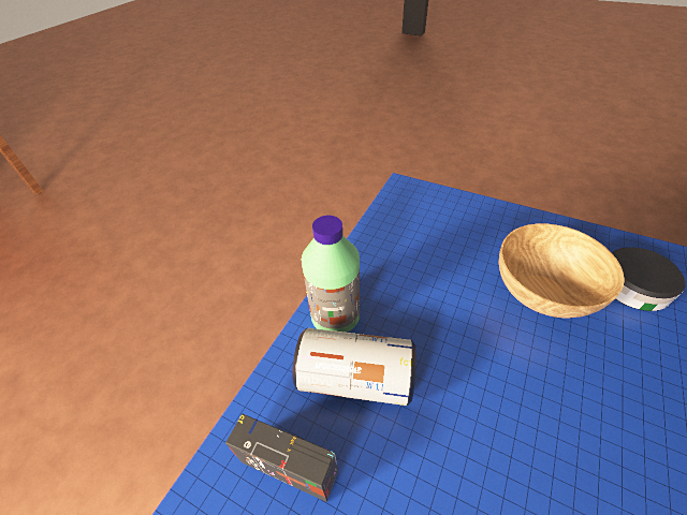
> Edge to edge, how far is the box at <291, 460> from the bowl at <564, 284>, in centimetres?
27.2cm
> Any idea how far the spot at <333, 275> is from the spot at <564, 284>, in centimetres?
32.5cm
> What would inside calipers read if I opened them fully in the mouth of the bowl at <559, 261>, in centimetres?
13.2cm
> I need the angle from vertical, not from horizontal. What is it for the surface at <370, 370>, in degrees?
58 deg
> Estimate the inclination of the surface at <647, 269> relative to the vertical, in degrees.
90 deg
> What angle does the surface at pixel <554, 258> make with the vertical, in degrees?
42 deg
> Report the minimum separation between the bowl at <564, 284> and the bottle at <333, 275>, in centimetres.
17.6cm
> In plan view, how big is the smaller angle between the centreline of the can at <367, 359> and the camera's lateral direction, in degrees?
9 deg
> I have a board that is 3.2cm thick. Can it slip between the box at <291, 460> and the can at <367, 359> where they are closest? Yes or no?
yes
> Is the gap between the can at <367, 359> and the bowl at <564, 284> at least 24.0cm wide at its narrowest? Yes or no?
no
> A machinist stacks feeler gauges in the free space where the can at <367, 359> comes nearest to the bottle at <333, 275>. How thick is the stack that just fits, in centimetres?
1.9cm
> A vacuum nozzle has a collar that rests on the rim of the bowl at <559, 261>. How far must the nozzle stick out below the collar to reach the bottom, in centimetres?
6.0cm
